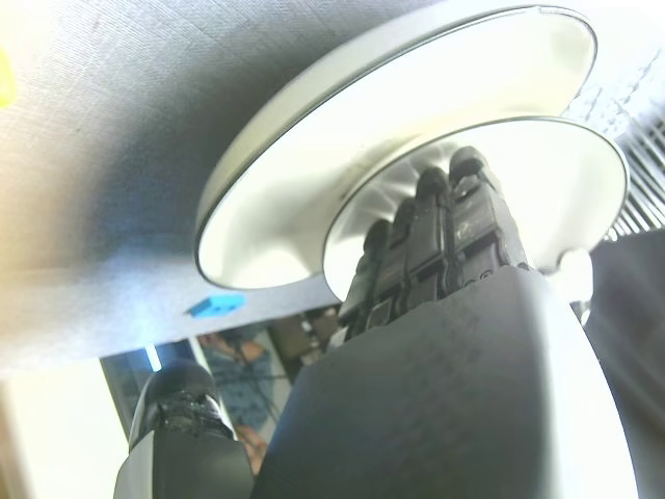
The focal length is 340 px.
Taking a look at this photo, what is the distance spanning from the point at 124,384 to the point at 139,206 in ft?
1.52

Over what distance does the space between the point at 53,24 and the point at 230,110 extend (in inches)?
1.89

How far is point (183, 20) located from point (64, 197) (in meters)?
0.07

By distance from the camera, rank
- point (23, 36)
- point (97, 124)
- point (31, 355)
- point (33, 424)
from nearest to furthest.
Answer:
1. point (23, 36)
2. point (97, 124)
3. point (31, 355)
4. point (33, 424)

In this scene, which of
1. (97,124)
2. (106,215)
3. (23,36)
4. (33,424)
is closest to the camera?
(23,36)

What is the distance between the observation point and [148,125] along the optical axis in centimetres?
9.9

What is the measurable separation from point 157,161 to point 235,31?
1.99 inches

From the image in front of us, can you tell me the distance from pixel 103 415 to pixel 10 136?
50.9 centimetres

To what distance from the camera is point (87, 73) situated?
7.8 centimetres

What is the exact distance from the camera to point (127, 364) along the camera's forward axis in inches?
19.19

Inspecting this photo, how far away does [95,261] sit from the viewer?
0.15 meters

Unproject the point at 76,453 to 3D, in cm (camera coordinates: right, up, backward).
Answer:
(-35.8, -24.1, -42.7)

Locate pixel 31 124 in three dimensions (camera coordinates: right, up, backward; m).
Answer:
(-0.079, 0.035, -0.081)

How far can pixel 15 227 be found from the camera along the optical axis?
0.353 feet

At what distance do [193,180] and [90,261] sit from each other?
0.206 feet

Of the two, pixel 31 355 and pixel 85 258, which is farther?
pixel 31 355

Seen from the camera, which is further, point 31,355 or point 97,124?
point 31,355

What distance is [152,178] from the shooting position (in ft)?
0.39

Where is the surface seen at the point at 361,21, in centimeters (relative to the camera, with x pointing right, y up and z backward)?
(0.1, 7.3, -10.2)

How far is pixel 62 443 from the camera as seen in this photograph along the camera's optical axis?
0.43m

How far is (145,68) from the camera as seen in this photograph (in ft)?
0.27

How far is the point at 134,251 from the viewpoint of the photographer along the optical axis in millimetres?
156

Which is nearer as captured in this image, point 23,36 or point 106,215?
point 23,36
